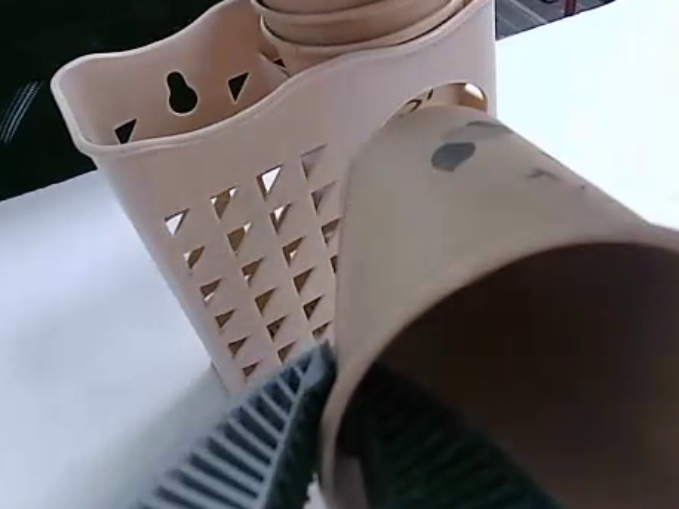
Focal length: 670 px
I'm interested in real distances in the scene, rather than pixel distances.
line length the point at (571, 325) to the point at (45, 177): 24 in.
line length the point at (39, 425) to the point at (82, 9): 14 in.
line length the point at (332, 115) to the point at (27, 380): 10 in.
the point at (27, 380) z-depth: 14 in.
